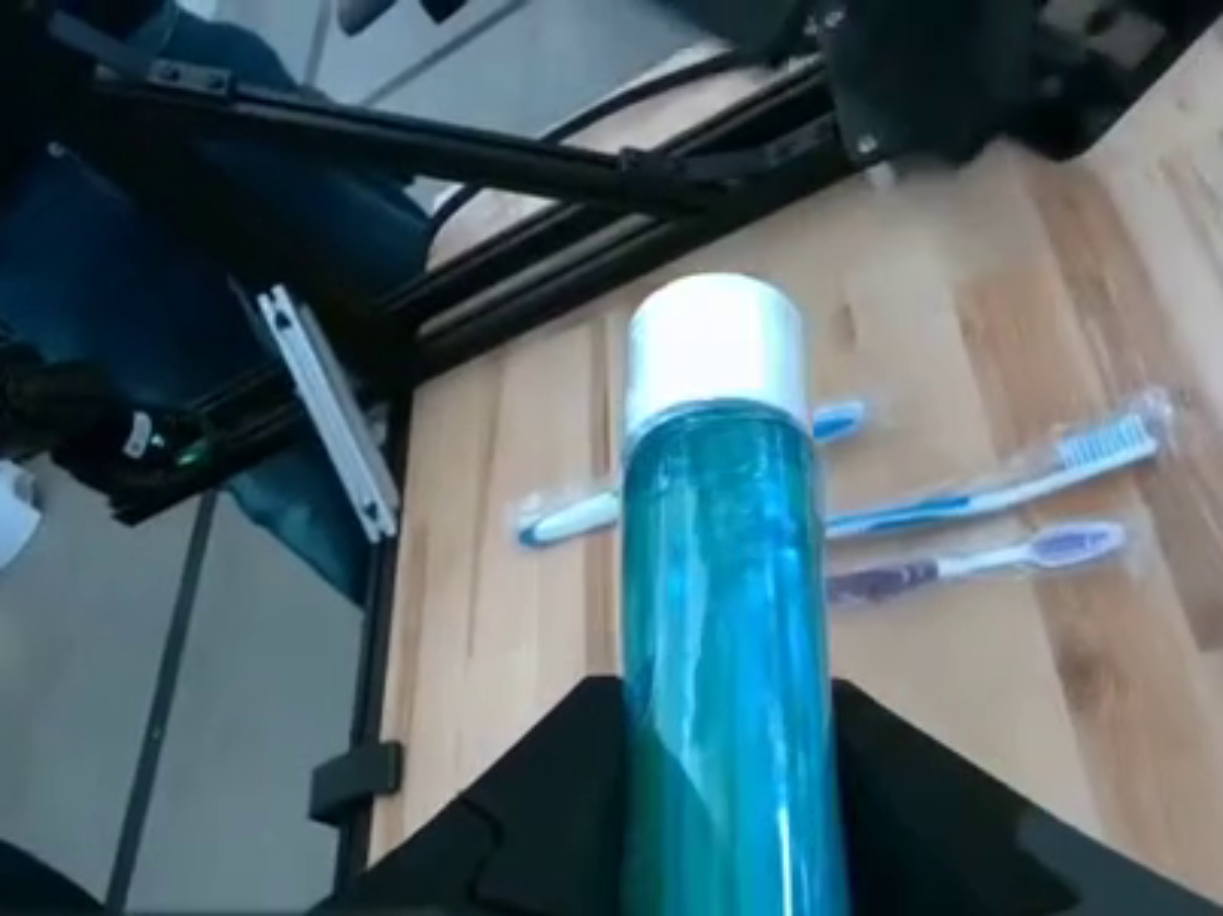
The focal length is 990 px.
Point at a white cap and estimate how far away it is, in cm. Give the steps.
Pixel: (717, 329)
Endpoints: (629, 365), (801, 345)
Size in pixels = √((801 − 629)² + (365 − 345)²) = 173 px
Real size ≈ 2.0 cm
Depth = focal length × real size / size in pixels = 990 × 2.0 / 173 = 11.4 cm
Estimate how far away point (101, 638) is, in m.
2.303
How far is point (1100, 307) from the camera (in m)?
0.389
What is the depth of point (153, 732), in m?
2.024
